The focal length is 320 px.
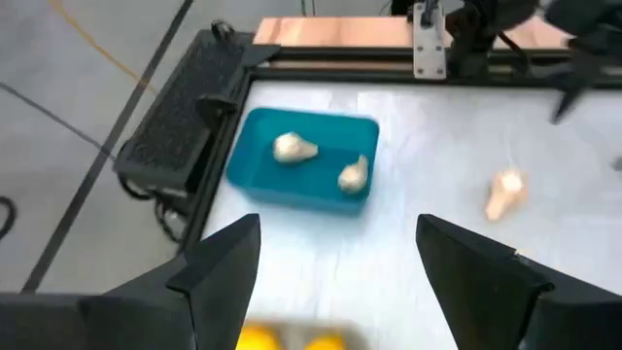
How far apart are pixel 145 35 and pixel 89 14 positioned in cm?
64.6

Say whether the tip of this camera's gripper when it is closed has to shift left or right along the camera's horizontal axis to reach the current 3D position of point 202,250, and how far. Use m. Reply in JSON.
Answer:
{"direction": "left", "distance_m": 0.037}

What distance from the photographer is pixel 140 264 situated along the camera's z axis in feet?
4.35

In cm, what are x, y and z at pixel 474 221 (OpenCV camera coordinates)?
(20.1, 5.4, 39.0)

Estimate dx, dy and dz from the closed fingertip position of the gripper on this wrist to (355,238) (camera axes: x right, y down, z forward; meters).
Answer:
(0.043, 0.058, 0.290)

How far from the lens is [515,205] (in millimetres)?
392

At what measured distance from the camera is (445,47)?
515 millimetres

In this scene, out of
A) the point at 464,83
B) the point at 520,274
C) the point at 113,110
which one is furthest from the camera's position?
the point at 113,110

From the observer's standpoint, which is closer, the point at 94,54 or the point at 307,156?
the point at 307,156

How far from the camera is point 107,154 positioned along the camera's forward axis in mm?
1643

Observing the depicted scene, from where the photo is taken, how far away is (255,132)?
1.481 ft

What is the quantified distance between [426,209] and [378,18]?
388mm

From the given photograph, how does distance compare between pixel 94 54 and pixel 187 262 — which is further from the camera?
pixel 94 54

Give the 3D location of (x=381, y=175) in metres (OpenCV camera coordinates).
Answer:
(0.094, -0.004, 0.439)

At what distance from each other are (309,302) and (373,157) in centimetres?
20.3

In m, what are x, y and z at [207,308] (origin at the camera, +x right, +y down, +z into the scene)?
(-0.022, 0.027, 0.065)

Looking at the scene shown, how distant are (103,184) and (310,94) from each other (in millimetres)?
1482

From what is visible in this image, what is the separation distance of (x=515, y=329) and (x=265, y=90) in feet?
1.74

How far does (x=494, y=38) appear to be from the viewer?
1.387ft

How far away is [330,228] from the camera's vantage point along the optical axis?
0.41 meters

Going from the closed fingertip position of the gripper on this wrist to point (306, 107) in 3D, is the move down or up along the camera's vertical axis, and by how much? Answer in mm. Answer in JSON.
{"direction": "up", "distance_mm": 135}

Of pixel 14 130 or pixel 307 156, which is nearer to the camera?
pixel 307 156

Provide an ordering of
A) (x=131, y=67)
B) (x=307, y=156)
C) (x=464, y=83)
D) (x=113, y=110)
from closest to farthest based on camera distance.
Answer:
(x=307, y=156)
(x=464, y=83)
(x=113, y=110)
(x=131, y=67)

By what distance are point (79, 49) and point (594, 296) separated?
280.6 centimetres

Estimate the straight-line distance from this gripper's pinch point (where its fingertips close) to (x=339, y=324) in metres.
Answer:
0.29

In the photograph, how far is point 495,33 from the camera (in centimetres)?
39.5

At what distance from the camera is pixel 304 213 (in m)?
0.42
